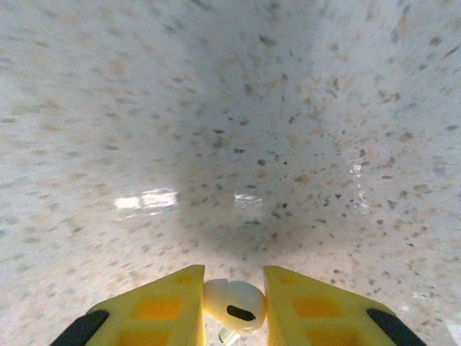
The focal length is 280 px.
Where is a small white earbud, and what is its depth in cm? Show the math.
Pixel: (234, 303)
Opposite edges: (211, 317), (259, 290)
Span in pixels = √((259 − 211)² + (317 − 290)²) = 55 px
Physical span ≈ 1.8 cm
Distance = focal length × physical span / span in pixels = 280 × 1.8 / 55 = 9.2 cm
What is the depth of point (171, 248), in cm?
10.4
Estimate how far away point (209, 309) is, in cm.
9.0
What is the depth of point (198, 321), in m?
0.065
